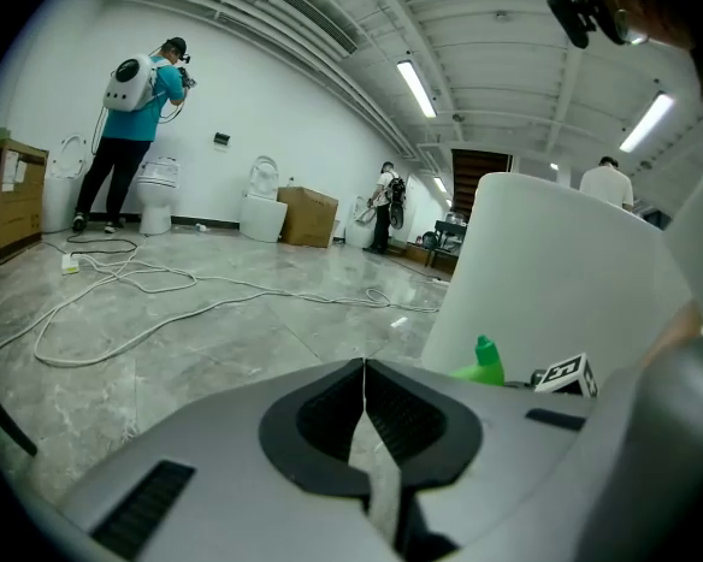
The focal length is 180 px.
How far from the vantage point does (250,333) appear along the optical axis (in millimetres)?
479

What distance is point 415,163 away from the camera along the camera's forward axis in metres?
4.702

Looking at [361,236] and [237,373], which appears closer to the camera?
[237,373]

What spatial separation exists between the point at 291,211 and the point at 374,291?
4.801ft

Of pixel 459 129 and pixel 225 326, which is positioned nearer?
pixel 225 326

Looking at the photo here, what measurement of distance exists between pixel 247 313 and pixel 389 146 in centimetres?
482.0

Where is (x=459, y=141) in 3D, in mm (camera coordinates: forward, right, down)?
(2792, 2201, -2874)

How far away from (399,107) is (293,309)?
4108mm

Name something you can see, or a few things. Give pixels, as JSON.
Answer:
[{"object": "person", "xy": [134, 120]}]

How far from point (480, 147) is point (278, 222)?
406.3 centimetres

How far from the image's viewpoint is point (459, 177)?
3787mm

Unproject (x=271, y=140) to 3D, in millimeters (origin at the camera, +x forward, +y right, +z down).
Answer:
(2004, -1129, -1918)

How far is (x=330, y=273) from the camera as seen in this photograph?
1.259 m

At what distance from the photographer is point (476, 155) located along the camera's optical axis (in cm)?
305.7

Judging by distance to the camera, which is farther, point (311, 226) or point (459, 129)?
point (459, 129)

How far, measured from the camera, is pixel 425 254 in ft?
11.589

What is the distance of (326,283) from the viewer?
1.054 meters

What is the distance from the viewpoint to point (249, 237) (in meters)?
1.864
